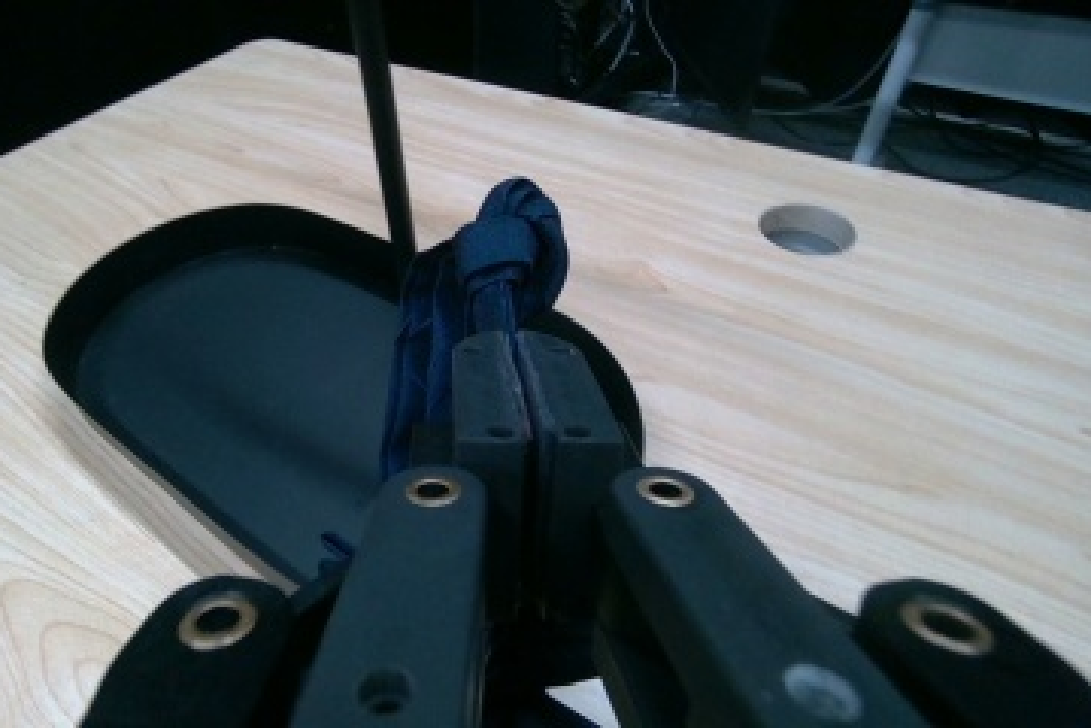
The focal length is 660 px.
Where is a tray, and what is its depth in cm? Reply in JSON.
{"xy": [225, 350], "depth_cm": 32.8}
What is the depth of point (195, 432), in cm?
29.2
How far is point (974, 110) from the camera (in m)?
1.579
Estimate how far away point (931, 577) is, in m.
0.221
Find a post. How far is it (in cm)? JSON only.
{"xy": [383, 122], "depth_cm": 25.8}
